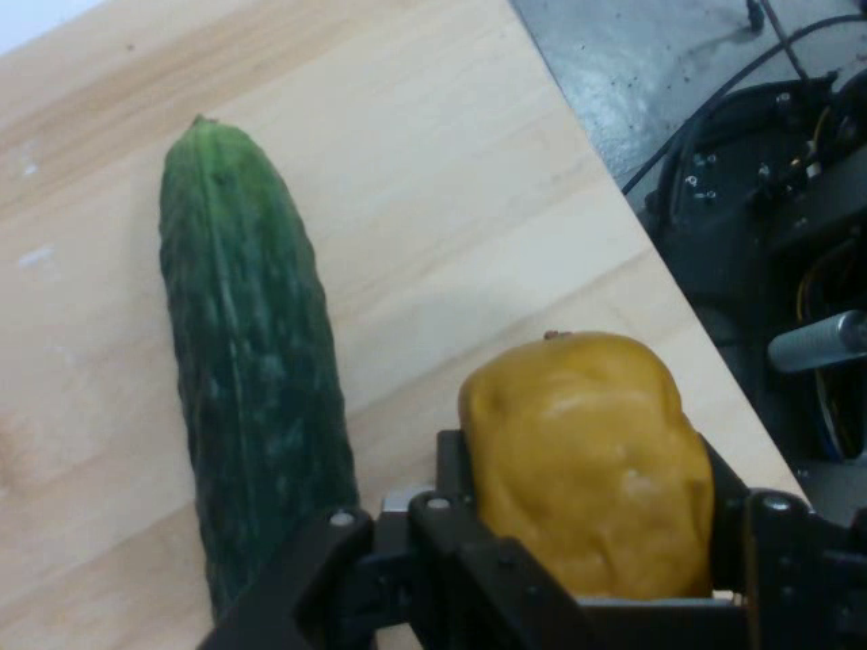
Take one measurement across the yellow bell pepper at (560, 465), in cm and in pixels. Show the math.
Physical size ≈ 4.8 cm
Opposite edges: (470, 465), (726, 465)
Size in the image = 726 − 470 = 256 px
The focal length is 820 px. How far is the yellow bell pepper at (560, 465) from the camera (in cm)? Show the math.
Depth = focal length × physical size ÷ size in the image = 820 × 4.8 ÷ 256 = 15.4 cm
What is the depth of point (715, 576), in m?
0.14
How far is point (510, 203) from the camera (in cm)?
24.1
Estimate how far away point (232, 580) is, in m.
0.18
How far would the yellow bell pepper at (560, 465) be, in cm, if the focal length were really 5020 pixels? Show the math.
Depth = focal length × physical size ÷ size in the image = 5020 × 4.8 ÷ 256 = 94.1 cm
